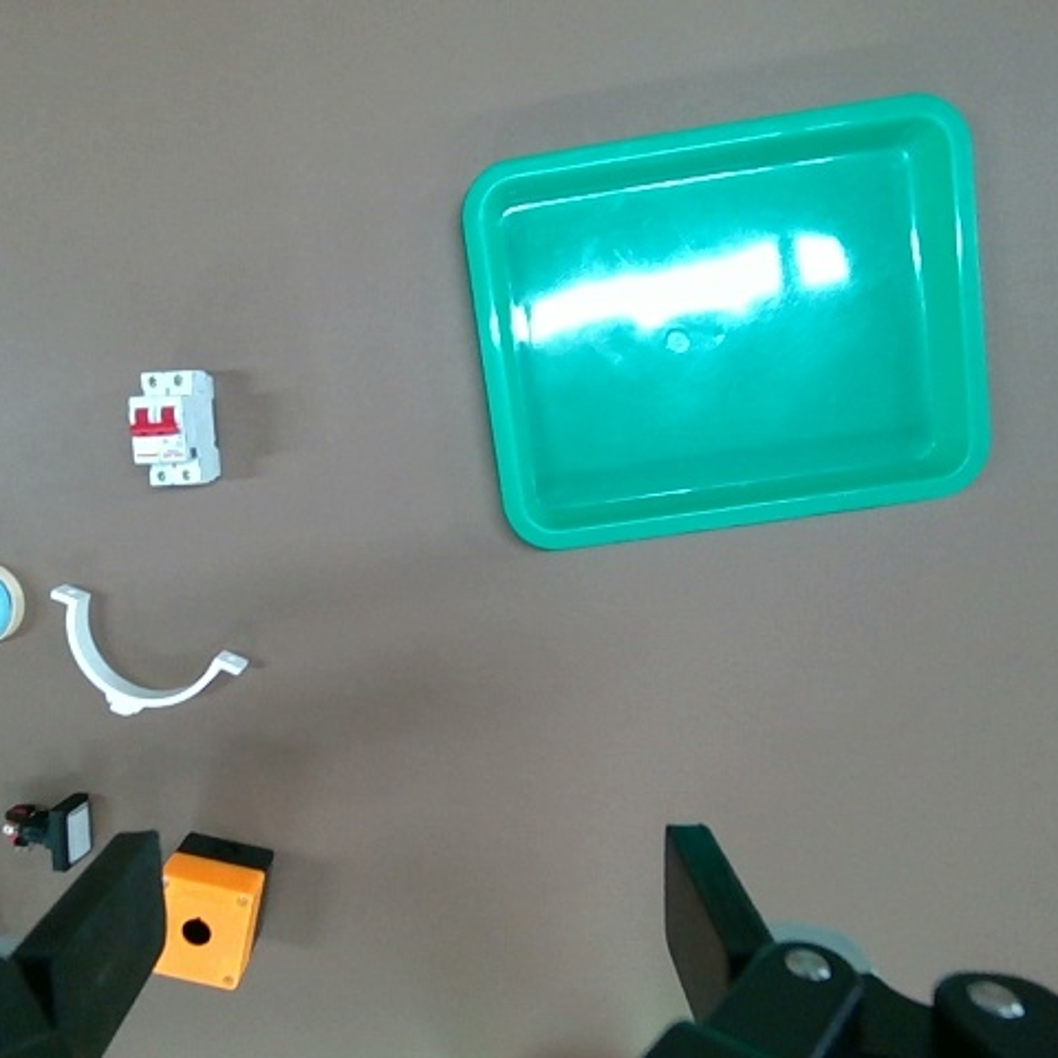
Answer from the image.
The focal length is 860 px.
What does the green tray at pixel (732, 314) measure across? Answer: around 334 millimeters
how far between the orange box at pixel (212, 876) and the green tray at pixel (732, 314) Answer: around 548 millimeters
